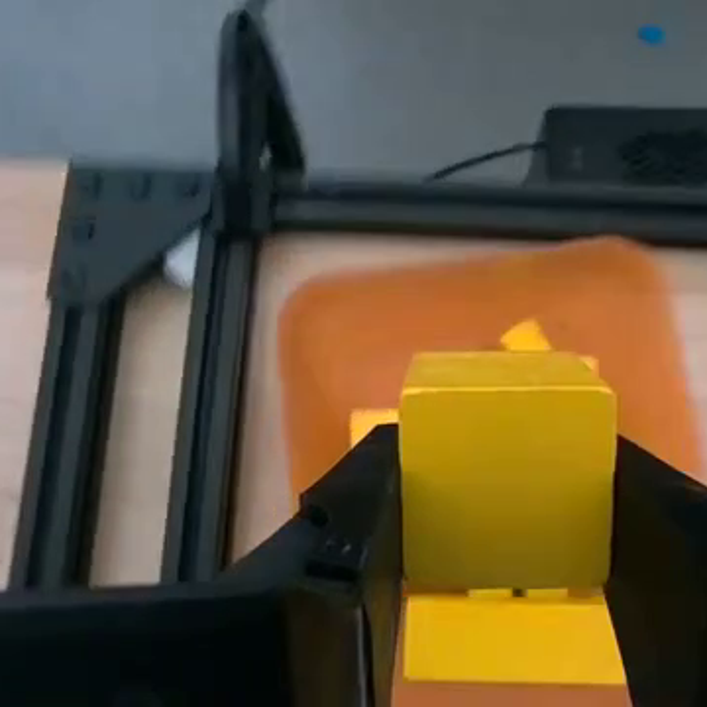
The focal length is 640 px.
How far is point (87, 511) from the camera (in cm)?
24.3
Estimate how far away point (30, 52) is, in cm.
126.2
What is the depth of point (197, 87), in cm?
124.6
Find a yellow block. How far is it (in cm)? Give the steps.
Location: (505, 413)
Edges: (401, 470), (613, 470)
Size in the image = 613 − 401 = 212 px
Physical size ≈ 3.0 cm
Distance = focal length × physical size / size in the image = 640 × 3.0 / 212 = 9.1 cm
